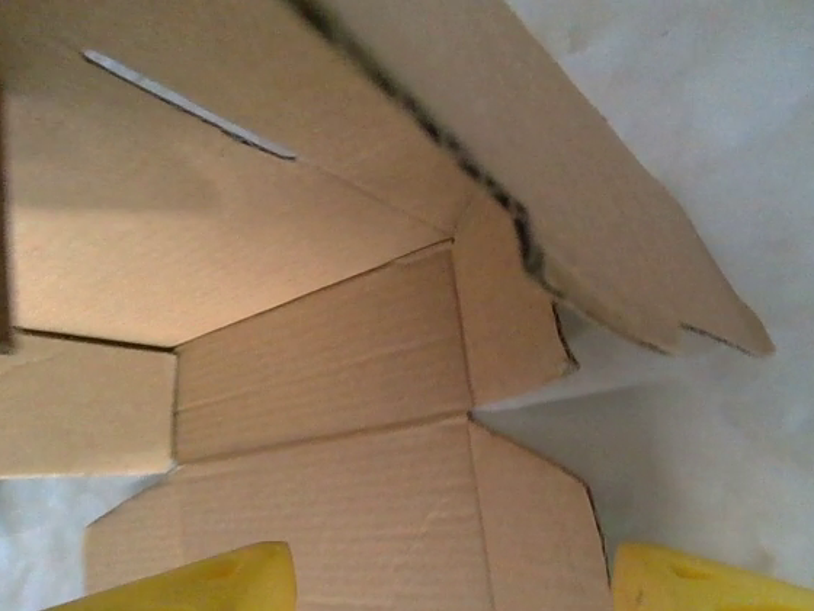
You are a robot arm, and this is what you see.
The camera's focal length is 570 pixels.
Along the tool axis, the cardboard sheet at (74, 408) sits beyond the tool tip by 0.108 m.
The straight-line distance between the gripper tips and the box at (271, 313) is 0.138 m.
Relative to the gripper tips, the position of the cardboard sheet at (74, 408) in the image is higher.
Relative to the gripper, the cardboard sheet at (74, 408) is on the left.
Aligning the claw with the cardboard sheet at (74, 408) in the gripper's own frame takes 0.136 m to the left and 0.034 m down.
